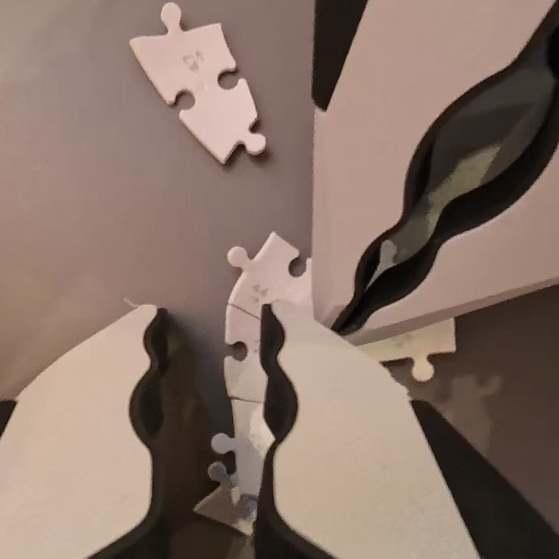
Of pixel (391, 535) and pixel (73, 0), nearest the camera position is pixel (391, 535).
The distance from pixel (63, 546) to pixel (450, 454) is 6.0 cm.
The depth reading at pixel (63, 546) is 6.0 cm.
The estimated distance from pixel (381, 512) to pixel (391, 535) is 0.4 cm.
